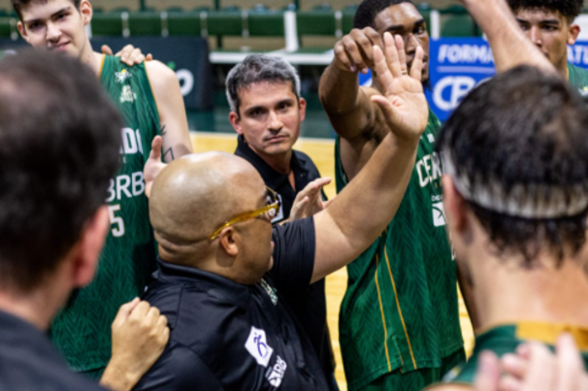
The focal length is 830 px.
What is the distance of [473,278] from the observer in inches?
51.2

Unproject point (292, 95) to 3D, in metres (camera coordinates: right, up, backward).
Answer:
(-0.01, 0.46, -3.82)

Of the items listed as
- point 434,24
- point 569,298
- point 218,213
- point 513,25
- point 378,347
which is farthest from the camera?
point 434,24

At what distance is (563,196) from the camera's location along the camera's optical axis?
1215mm

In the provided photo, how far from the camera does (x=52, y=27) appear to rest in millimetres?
3160

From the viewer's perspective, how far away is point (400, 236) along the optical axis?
9.79 ft

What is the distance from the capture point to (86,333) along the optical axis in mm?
2972

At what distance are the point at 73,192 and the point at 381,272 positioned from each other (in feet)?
6.67

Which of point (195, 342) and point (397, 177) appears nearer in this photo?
point (195, 342)

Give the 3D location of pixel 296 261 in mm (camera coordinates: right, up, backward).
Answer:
(7, -199, -2490)

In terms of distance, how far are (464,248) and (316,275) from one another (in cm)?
127

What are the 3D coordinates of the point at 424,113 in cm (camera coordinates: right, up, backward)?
(36, 23, -228)

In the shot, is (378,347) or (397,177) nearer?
(397,177)

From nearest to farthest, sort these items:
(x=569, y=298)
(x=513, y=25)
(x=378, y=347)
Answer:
1. (x=569, y=298)
2. (x=513, y=25)
3. (x=378, y=347)

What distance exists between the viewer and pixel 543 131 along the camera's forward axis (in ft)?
3.97

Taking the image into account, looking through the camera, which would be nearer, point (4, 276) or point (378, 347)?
point (4, 276)

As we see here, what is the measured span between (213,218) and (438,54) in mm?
7090

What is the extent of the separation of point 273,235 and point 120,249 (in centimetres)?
73

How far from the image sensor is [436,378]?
296cm

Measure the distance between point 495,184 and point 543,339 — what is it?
23 centimetres

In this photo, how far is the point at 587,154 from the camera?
1218 mm

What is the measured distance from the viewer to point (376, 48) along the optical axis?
2354mm

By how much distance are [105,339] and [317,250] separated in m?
0.97
